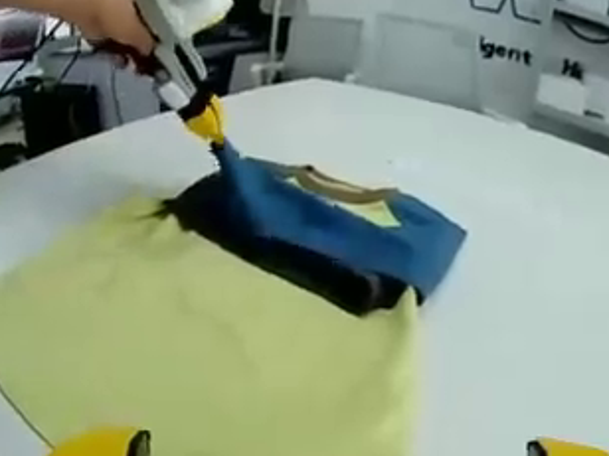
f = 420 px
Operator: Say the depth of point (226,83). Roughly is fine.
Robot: 99 in from the camera.
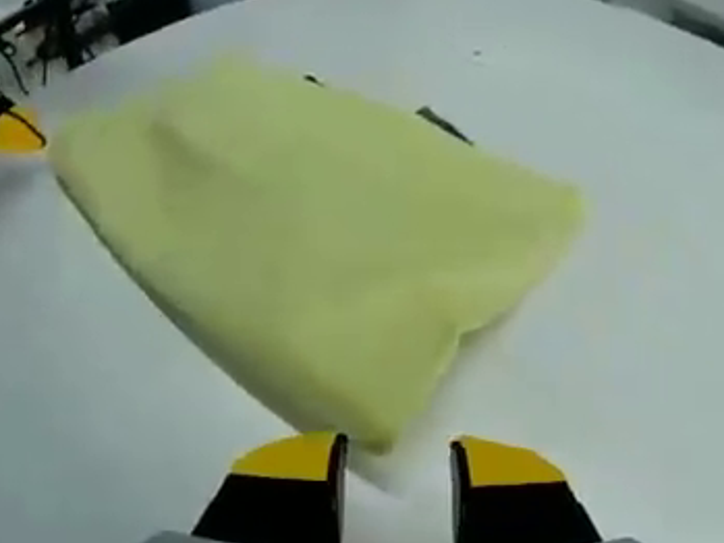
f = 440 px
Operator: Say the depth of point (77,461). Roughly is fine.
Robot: 6 in from the camera.
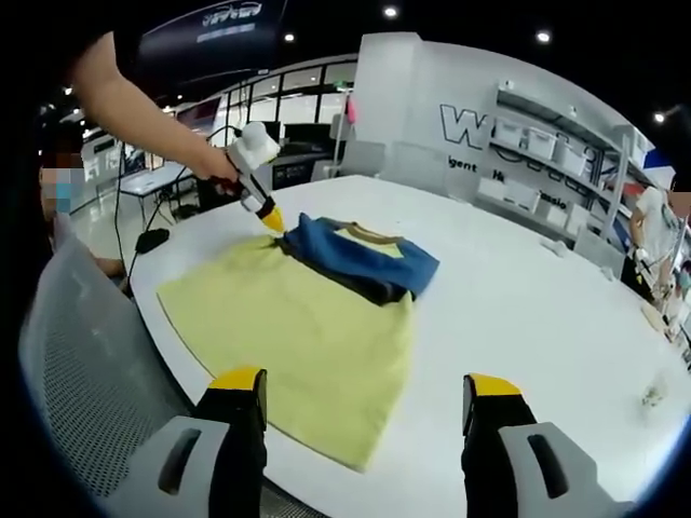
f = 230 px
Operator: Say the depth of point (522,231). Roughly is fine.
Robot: 32 in from the camera.
